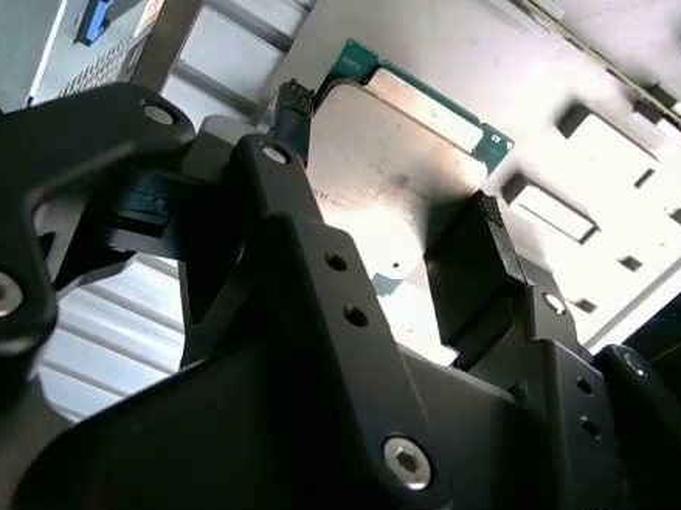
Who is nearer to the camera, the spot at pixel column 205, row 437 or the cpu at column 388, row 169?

The spot at pixel column 205, row 437 is closest.

